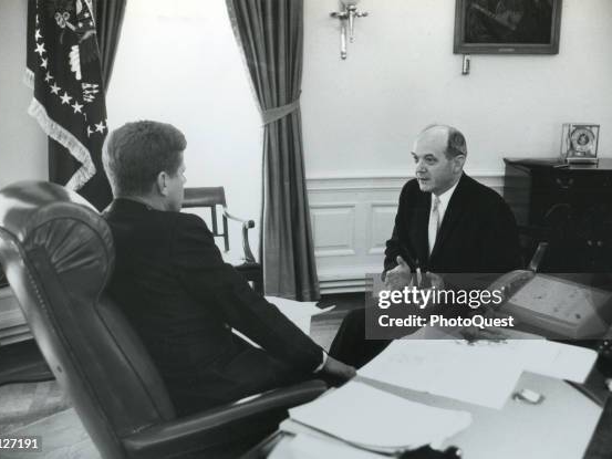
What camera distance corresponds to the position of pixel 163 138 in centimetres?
151

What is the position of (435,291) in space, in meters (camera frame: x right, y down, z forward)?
(0.46, 0.22, 2.18)

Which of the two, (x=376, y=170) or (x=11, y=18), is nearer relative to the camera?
(x=11, y=18)

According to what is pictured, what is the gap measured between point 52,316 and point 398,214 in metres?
1.76

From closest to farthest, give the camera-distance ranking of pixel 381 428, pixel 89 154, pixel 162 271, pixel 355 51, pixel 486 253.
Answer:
pixel 381 428, pixel 162 271, pixel 486 253, pixel 89 154, pixel 355 51

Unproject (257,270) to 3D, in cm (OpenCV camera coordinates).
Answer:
(-26, 22, 323)

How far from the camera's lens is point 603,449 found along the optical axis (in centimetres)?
108

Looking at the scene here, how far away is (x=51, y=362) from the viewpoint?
121 cm

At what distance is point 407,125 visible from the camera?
4178 millimetres

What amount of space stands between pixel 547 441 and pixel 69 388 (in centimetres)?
89

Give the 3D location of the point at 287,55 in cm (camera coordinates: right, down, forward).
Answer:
(-12, -107, 380)

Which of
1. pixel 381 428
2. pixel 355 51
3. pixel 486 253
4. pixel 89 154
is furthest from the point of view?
pixel 355 51

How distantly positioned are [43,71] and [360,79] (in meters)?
1.94

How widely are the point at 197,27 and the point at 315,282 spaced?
5.93ft

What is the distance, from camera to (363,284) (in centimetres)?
427

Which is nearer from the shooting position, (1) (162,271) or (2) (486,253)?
(1) (162,271)

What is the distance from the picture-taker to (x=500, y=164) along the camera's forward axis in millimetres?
4293

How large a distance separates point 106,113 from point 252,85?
891mm

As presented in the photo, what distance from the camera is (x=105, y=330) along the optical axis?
1.18 meters

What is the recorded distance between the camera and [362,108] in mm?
4103

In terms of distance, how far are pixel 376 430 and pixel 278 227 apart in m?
2.92

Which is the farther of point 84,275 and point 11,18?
point 11,18

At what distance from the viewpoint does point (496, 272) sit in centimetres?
228
